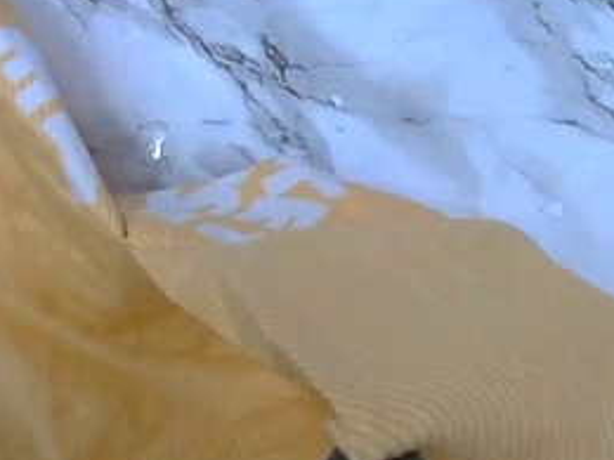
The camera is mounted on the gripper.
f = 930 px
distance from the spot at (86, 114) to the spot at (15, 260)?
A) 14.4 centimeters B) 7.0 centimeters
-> B
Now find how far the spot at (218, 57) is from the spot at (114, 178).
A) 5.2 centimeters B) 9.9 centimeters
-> A
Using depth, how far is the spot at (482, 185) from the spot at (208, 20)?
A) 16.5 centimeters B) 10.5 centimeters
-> B
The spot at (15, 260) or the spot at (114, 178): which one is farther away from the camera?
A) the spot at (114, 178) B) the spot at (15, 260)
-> A
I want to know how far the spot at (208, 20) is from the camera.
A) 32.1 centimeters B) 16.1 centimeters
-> A
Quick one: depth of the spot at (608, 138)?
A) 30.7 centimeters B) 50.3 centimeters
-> A
